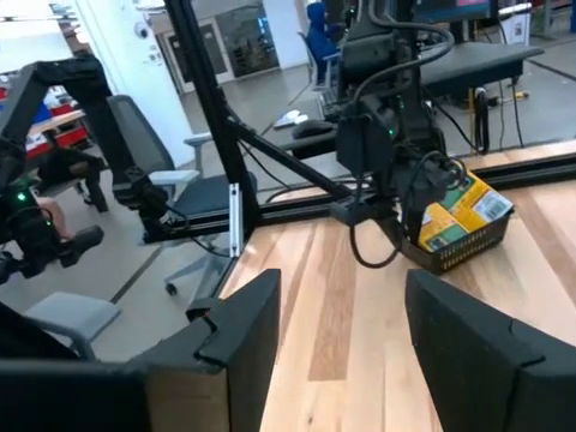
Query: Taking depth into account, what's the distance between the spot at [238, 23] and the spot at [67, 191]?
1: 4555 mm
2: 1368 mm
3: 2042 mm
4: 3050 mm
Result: 4
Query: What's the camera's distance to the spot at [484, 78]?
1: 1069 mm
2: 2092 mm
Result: 1
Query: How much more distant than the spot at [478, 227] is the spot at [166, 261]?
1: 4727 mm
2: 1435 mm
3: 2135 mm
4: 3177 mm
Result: 3
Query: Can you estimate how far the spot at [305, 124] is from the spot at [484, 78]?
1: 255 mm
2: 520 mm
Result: 2
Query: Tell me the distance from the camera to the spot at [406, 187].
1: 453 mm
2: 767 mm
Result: 1
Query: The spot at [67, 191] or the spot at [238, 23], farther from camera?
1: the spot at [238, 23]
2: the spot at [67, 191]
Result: 1
